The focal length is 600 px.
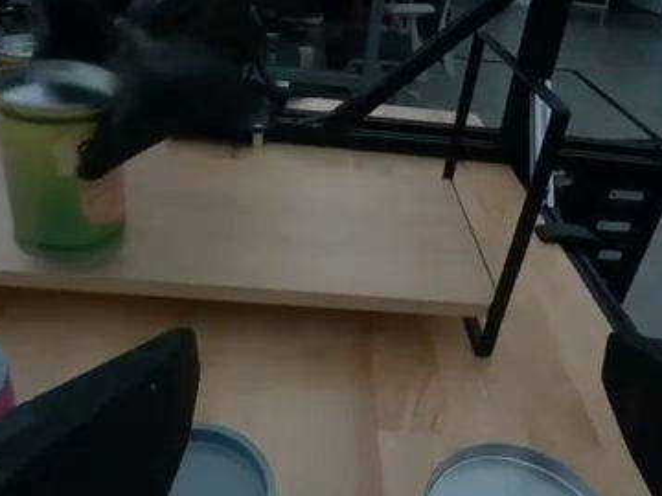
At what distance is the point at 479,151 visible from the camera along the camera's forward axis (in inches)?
28.60

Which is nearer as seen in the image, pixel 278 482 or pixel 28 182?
pixel 278 482

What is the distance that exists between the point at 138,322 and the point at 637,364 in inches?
14.44

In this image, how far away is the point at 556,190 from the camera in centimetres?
72.9

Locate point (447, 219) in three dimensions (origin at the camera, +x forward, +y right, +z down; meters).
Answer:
(0.488, 0.096, -0.023)

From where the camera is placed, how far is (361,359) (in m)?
0.402

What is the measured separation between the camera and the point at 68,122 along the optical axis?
33.6 cm

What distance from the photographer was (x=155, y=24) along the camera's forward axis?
30.2 cm

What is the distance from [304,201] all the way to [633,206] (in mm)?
479

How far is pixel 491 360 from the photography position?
41.2cm

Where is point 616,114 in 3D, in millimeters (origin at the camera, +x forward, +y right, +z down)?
(3373, 1655, -772)

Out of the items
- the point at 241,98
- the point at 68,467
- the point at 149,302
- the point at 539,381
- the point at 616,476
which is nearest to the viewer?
the point at 68,467

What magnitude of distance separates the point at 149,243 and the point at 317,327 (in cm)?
13.0

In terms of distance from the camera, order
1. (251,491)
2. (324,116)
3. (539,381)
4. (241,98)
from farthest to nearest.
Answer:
(324,116) > (539,381) > (241,98) > (251,491)

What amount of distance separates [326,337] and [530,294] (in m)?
0.185

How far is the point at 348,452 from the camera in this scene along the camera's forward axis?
0.334m

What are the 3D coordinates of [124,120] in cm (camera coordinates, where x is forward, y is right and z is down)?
(32.2, -10.9, -6.8)

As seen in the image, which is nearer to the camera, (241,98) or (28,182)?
(241,98)

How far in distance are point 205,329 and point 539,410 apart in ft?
0.753

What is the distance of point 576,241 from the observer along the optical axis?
0.564 metres

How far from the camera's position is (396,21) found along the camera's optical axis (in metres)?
2.788

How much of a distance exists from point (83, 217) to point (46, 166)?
0.133 ft

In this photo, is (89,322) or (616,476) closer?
(616,476)
